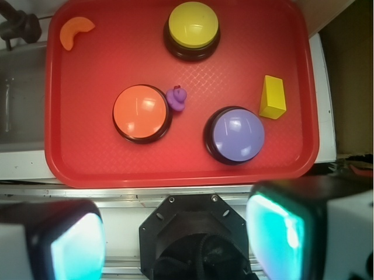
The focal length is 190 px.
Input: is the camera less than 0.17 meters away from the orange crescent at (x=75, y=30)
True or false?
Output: false
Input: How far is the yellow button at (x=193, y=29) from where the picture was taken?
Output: about 0.26 meters
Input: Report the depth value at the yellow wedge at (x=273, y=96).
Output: about 0.28 meters
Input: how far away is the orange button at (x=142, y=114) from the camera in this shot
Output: about 0.26 meters
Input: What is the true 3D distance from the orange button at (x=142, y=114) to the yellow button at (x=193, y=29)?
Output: about 0.14 meters
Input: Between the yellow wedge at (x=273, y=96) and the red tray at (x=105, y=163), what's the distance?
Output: about 0.27 meters
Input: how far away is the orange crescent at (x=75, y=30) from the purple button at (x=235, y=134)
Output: about 0.28 meters
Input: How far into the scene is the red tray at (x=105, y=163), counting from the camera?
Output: about 0.28 meters
